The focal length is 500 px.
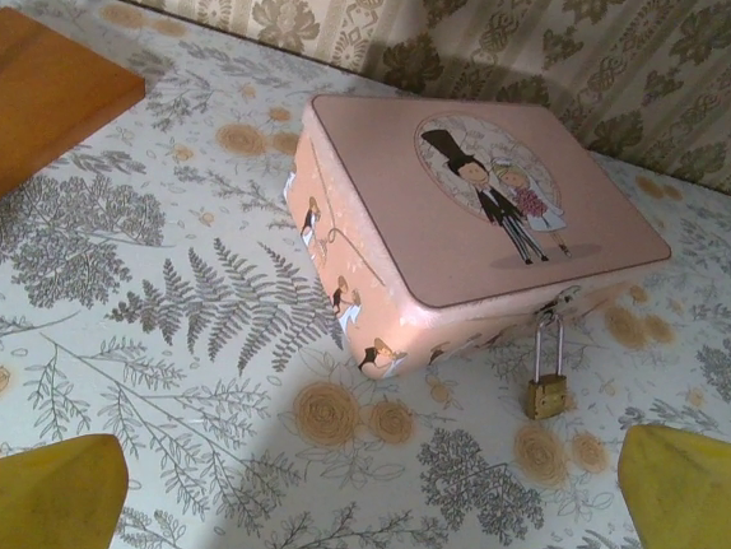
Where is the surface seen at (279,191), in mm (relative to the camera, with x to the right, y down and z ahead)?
(-67, -65, 389)

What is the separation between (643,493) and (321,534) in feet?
0.669

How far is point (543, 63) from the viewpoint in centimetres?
54.6

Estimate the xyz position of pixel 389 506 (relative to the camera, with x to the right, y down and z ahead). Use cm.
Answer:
(1.3, 12.8, 27.4)

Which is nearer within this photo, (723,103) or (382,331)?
(382,331)

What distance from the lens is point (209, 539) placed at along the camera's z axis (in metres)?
0.235

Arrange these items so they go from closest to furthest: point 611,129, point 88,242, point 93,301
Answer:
point 93,301 → point 88,242 → point 611,129

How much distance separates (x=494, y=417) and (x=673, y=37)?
46.8cm

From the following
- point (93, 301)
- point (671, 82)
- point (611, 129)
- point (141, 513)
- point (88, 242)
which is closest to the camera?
point (141, 513)

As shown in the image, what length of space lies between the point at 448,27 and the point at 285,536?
48.7 cm

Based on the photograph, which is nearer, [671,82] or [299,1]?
[299,1]

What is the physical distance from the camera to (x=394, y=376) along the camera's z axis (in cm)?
32.5

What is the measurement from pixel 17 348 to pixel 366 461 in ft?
0.645

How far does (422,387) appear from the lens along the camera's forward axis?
327mm

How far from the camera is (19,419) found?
0.237 meters

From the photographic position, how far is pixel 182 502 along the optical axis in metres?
0.240

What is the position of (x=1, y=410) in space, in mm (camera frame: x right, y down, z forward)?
(-176, 66, 236)

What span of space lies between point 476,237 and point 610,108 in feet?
1.342

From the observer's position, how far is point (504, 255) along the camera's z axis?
30.2 cm

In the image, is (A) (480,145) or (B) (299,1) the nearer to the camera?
(A) (480,145)

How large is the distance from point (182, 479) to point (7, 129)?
252 millimetres

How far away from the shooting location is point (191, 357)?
11.23 inches

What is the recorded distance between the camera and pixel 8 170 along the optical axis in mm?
301
